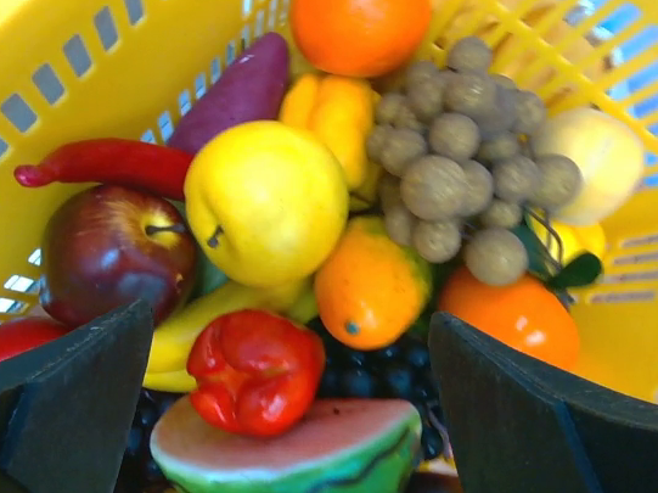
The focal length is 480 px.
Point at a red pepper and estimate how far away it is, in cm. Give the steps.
Pixel: (256, 370)
Edge pixels: (191, 352), (315, 394)
Apparent size = √((315 - 191)² + (394 - 352)²) = 131 px
True size ≈ 6.0 cm
Distance from the camera = focal length × true size / apparent size = 480 × 6.0 / 131 = 22.0 cm
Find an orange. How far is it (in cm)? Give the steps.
Pixel: (360, 13)
Edge pixels: (291, 20), (429, 20)
Apparent size = 429 - 291 = 138 px
True size ≈ 7.5 cm
Distance from the camera = focal length × true size / apparent size = 480 × 7.5 / 138 = 26.1 cm
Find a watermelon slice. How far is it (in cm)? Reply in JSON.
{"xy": [297, 468], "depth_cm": 19.8}
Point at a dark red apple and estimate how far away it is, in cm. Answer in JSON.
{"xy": [113, 252], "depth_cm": 21.6}
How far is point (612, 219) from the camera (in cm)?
30.7
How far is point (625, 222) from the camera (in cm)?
30.1
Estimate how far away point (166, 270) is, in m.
0.227
